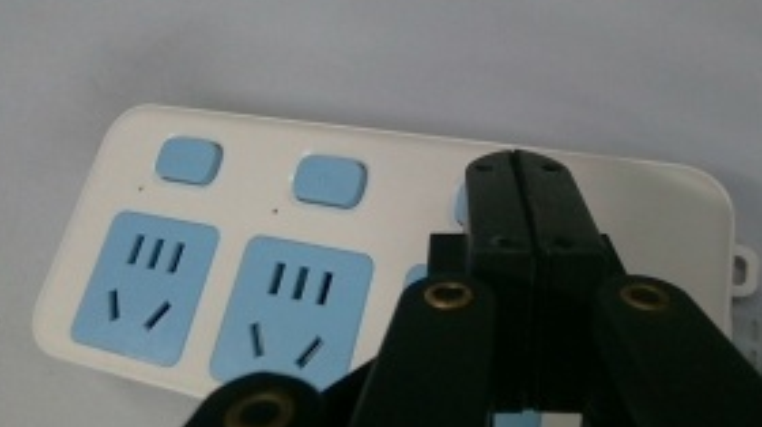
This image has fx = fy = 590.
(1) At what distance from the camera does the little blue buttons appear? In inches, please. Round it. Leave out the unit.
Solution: 6
